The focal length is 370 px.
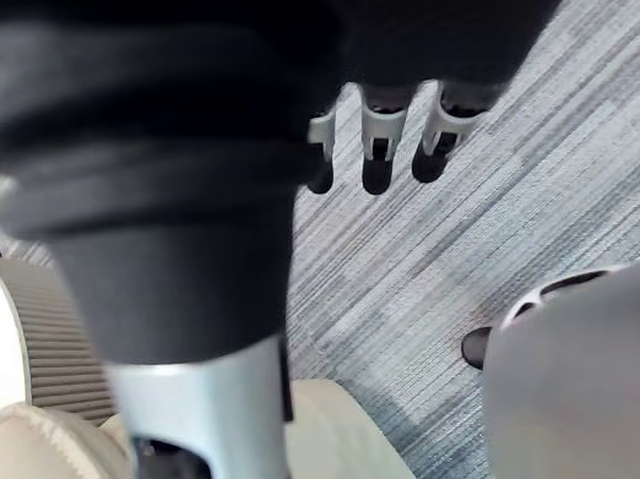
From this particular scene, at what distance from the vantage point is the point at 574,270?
501mm

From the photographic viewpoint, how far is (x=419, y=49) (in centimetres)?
7.2

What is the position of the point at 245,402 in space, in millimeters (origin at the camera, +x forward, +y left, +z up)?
(64, 13, -29)

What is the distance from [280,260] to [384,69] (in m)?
0.042

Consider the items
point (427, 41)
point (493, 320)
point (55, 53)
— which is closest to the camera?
point (55, 53)

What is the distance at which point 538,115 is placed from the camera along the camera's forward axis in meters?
0.575

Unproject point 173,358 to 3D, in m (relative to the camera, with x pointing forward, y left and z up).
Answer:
(0.059, 0.024, -0.019)

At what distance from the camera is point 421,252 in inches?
23.11

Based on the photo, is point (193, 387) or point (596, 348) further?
point (596, 348)

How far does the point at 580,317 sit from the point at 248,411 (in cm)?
14.5

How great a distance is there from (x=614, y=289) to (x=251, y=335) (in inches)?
5.91

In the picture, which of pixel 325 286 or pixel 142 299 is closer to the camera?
pixel 142 299

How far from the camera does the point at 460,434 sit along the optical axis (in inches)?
19.54

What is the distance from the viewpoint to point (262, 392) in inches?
2.63

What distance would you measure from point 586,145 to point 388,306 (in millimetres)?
360

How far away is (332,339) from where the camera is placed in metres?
0.604

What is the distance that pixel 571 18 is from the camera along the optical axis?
1.951ft

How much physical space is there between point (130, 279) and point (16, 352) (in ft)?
2.018

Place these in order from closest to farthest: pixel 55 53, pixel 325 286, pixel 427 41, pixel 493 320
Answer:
pixel 55 53
pixel 427 41
pixel 493 320
pixel 325 286

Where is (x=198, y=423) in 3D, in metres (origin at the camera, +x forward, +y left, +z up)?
(0.061, 0.021, -0.032)

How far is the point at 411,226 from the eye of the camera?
23.85 inches

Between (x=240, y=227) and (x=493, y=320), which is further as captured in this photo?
(x=493, y=320)

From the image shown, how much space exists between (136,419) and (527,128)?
2.126 ft
